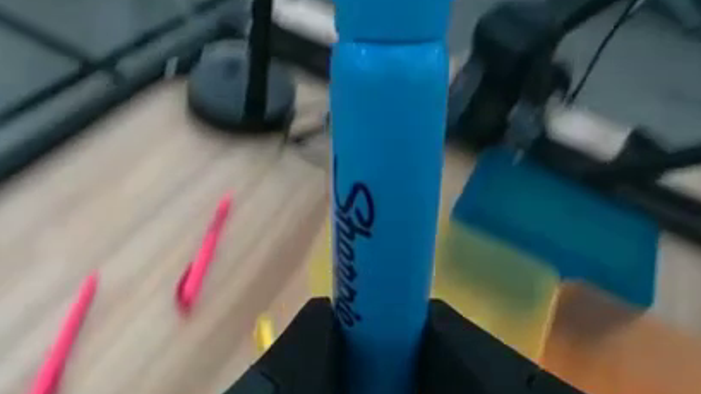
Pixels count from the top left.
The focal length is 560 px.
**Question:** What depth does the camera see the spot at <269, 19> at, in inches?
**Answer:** 21.7

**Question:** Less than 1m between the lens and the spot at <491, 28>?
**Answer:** yes

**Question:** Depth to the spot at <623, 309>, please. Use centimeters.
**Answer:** 46.0

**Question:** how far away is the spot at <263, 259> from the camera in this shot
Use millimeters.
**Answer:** 501

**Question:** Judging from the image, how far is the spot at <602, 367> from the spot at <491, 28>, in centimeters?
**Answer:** 36.4

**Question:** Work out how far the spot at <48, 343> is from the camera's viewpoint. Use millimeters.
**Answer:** 401

